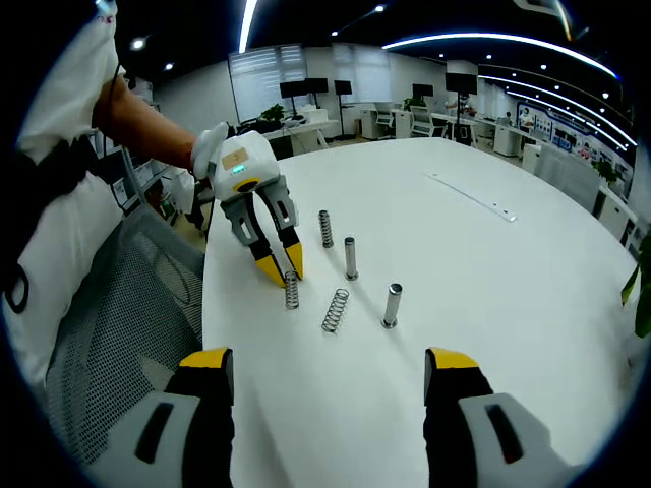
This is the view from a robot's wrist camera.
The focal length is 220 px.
**Question:** Is it more than 6 meters from the camera to pixel (x=348, y=100)? Return JSON.
**Answer:** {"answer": false}

**Question:** Which is nearer to the camera, would you say: pixel (x=362, y=210) or pixel (x=284, y=95)? Return JSON.
**Answer:** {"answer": "pixel (x=362, y=210)"}

**Question:** How far does the camera sit from pixel (x=255, y=294)? Measure in m. Return JSON.
**Answer:** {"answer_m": 0.273}

**Question:** what is distance of pixel (x=455, y=219) to the camera
Measure in m. Return JSON.
**Answer:** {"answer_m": 0.359}

**Question:** Please report the distance between the lens and pixel (x=361, y=308). Measure in m. Return JSON.
**Answer:** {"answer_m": 0.239}

**Question:** I'd like the distance from the camera to pixel (x=168, y=209). Measure in m. Return JSON.
**Answer:** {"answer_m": 2.150}

